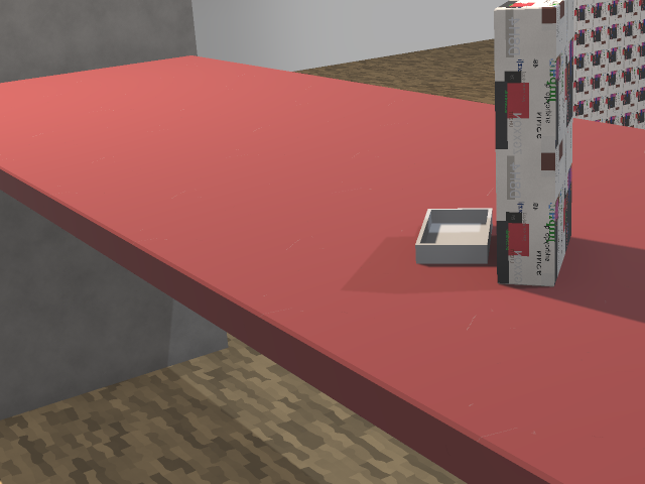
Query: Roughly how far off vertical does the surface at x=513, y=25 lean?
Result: roughly 0 degrees
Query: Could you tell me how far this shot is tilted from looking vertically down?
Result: roughly 72 degrees
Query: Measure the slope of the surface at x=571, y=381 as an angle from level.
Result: roughly 0 degrees
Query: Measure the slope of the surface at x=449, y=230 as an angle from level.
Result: roughly 0 degrees
